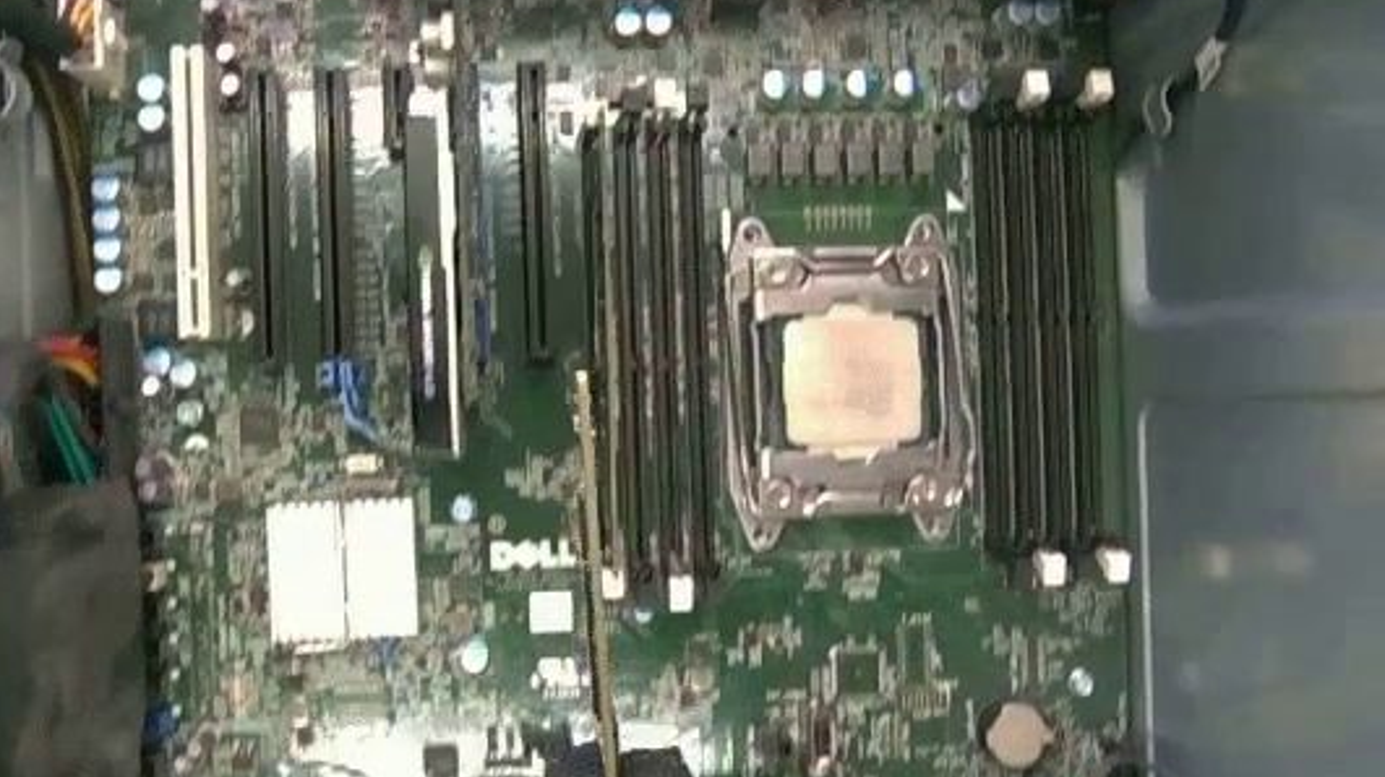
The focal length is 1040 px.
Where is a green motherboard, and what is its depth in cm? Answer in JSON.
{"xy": [765, 181], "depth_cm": 32.4}
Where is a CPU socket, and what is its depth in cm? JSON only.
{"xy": [846, 397], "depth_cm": 31.9}
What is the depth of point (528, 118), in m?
0.317
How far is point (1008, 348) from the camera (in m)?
0.328
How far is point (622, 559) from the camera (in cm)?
32.1
